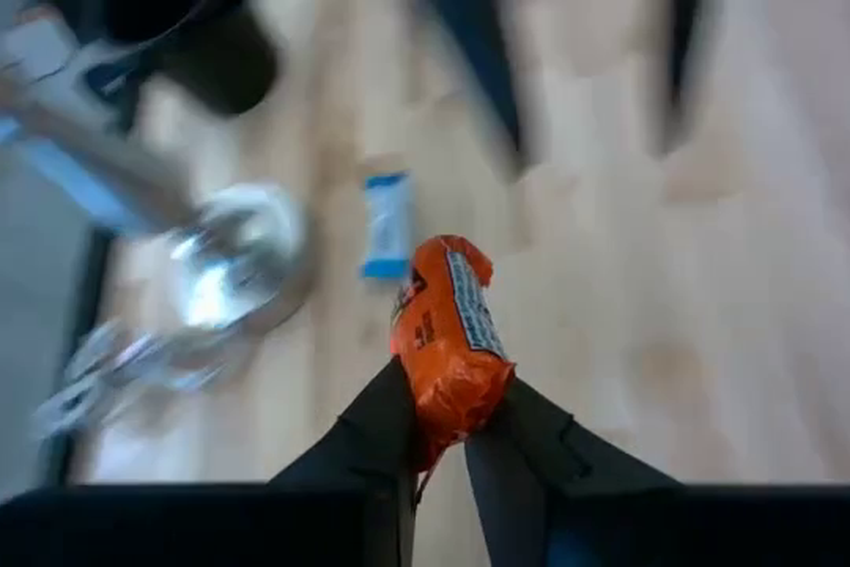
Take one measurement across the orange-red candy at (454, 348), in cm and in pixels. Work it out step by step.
Physical span ≈ 1.8 cm
Edge pixels: (400, 360), (498, 340)
Apparent span = sqrt((498 - 400)^2 + (360 - 340)^2) = 100 px
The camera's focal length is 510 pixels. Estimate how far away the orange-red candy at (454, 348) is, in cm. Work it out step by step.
Depth = focal length * physical span / apparent span = 510 * 1.8 / 100 = 9.2 cm
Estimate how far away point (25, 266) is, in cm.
187.3
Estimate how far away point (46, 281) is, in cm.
181.0
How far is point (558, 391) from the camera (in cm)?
32.1
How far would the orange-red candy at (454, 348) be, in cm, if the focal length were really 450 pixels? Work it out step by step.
Depth = focal length * physical span / apparent span = 450 * 1.8 / 100 = 8.1 cm
